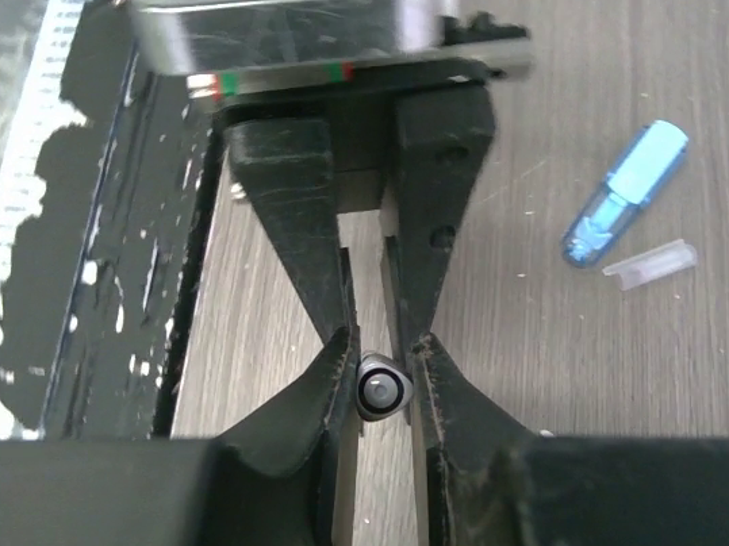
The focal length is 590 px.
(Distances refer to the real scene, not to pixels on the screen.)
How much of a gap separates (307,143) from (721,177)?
0.864 feet

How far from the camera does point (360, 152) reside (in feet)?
0.507

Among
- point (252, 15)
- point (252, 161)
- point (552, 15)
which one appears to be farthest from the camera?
point (552, 15)

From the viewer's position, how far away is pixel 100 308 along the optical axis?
32.8cm

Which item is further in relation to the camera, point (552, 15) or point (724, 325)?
point (552, 15)

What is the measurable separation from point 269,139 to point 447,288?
0.193 m

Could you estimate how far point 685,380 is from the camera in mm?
275

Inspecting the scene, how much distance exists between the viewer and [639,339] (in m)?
0.282

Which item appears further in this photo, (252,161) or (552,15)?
(552,15)

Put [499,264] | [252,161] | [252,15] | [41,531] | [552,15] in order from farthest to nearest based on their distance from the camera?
[552,15] → [499,264] → [252,161] → [252,15] → [41,531]

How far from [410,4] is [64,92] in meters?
0.351

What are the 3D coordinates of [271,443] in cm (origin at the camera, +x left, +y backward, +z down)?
(1.2, -7.8, 2.3)

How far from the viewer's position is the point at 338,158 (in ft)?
0.517

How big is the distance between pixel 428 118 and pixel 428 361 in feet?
0.173

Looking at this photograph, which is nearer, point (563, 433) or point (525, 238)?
point (563, 433)

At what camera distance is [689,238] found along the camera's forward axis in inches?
11.43

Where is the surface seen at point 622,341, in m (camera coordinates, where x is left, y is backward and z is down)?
(-0.128, -0.283, 0.034)

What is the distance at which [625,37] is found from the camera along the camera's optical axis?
32.3 centimetres

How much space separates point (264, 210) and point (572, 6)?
27.8 centimetres

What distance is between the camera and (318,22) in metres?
0.077

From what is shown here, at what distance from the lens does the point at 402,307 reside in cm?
17.2

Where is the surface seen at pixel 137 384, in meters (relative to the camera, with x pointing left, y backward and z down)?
(0.120, -0.315, 0.059)
